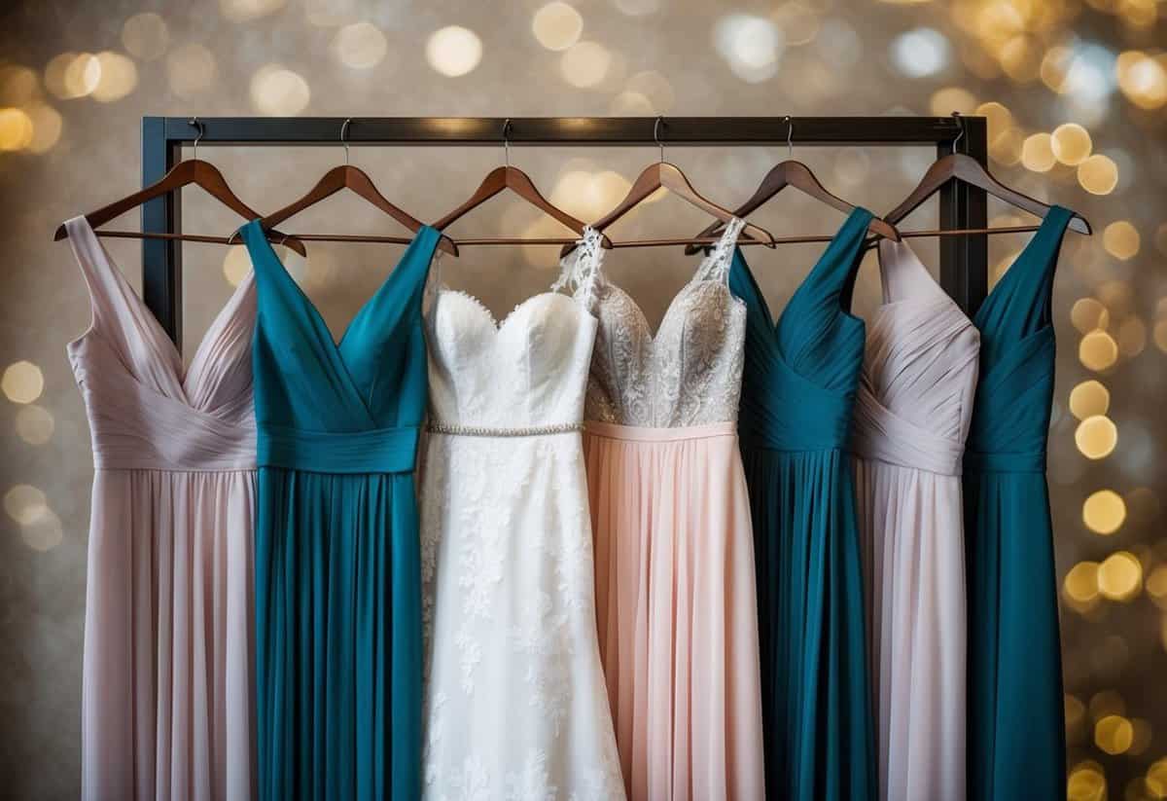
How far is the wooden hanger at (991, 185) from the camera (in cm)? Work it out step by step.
Edge pixels: (882, 217), (1091, 227)
True size ≈ 39.8 cm
Size in pixels = √((1091 − 882)² + (227 − 217)²) = 209 px
Focal length ≈ 840 px
Depth = focal length × true size / size in pixels = 840 × 39.8 / 209 = 160.0 cm
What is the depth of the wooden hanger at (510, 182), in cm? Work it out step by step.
Edge pixels: (433, 224), (585, 224)
True size ≈ 28.1 cm
Size in pixels = 585 − 433 = 152 px
Depth = focal length × true size / size in pixels = 840 × 28.1 / 152 = 155.3 cm
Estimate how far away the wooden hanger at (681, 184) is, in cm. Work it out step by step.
Edge pixels: (593, 230), (768, 231)
True size ≈ 32.0 cm
Size in pixels = √((768 − 593)² + (231 − 230)²) = 175 px
Depth = focal length × true size / size in pixels = 840 × 32.0 / 175 = 153.6 cm
